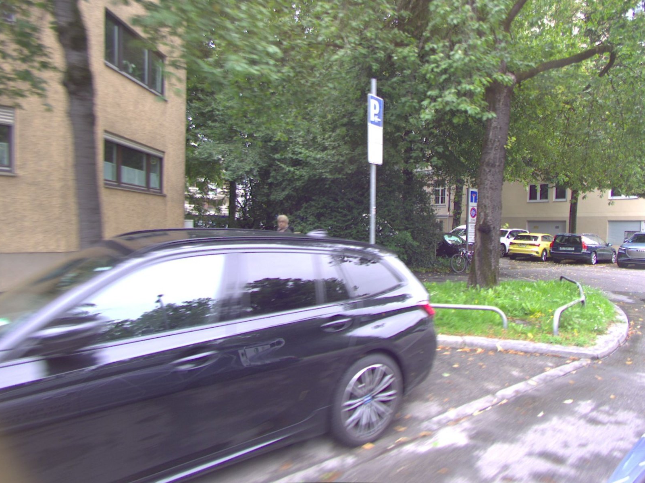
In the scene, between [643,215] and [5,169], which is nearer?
[5,169]

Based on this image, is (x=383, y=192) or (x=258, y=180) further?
(x=258, y=180)

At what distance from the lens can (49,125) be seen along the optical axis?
26.8 feet

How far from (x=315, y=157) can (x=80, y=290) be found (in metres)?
11.2

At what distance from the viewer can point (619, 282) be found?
1159cm

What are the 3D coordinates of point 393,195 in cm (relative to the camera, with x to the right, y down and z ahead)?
(238, -148, 1323)

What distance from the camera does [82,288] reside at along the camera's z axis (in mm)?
3159

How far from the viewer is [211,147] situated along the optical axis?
14.2 metres

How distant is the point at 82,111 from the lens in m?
4.48

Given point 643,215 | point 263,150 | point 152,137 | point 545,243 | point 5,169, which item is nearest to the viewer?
point 5,169

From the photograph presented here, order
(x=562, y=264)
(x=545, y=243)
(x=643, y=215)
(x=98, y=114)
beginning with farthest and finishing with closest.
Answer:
1. (x=643, y=215)
2. (x=545, y=243)
3. (x=562, y=264)
4. (x=98, y=114)

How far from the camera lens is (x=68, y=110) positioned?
4.53 m

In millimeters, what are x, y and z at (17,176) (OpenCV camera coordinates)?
(-5897, -1212, 7935)

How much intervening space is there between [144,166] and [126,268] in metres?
10.3

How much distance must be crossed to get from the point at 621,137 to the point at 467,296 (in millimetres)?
7418

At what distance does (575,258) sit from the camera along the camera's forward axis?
70.5ft

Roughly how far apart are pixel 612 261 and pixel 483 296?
17.6m

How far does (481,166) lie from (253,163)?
8286 millimetres

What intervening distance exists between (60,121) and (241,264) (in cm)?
802

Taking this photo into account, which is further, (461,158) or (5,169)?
(461,158)

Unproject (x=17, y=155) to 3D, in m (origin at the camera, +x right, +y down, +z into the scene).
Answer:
(-5.90, -1.62, 7.93)

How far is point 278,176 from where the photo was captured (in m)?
13.9

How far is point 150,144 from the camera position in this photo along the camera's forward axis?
11447 millimetres
